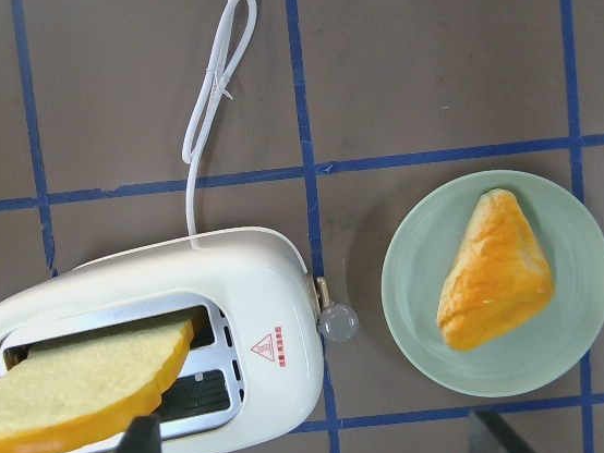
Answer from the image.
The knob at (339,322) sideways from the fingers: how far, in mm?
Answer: 29 right
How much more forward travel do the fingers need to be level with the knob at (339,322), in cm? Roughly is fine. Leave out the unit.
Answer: 16
